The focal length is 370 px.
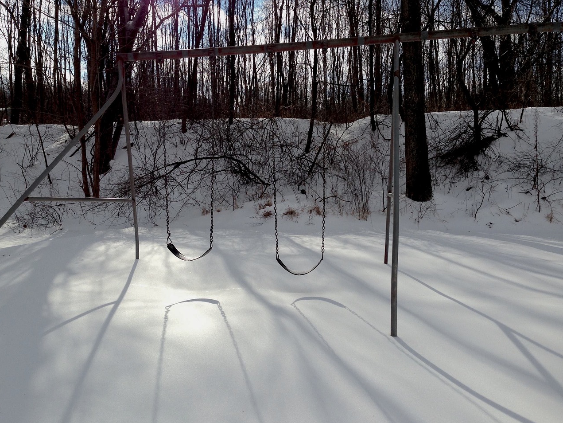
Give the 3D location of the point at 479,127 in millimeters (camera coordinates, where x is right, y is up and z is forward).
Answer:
(4075, 1736, 7571)

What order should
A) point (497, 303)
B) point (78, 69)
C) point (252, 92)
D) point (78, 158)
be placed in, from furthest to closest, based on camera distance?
point (252, 92) → point (78, 158) → point (78, 69) → point (497, 303)

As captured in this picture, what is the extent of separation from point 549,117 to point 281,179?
19.6 ft

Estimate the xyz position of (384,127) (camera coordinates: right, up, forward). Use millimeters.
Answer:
(2736, 2222, 9794)

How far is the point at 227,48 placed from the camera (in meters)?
2.88

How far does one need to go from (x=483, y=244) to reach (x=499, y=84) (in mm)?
5436

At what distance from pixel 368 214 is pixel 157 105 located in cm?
579

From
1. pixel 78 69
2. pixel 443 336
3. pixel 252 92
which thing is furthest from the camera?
pixel 252 92

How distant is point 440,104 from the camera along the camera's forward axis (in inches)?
465

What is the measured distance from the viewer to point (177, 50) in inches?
118

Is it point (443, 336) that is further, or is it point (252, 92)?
point (252, 92)

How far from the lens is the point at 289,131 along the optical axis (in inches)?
370

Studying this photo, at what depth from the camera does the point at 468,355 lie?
208 centimetres

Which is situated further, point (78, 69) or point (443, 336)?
point (78, 69)

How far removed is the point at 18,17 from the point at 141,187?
7712mm

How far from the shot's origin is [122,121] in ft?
33.9

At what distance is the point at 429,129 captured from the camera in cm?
868

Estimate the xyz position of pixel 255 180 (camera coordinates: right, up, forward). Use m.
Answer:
(-0.54, 0.64, 7.57)

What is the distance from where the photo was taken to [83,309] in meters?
2.58

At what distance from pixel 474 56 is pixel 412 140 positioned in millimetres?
6090

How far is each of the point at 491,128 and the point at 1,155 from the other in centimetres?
1178

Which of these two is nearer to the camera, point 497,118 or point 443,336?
point 443,336

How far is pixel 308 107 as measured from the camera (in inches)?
484
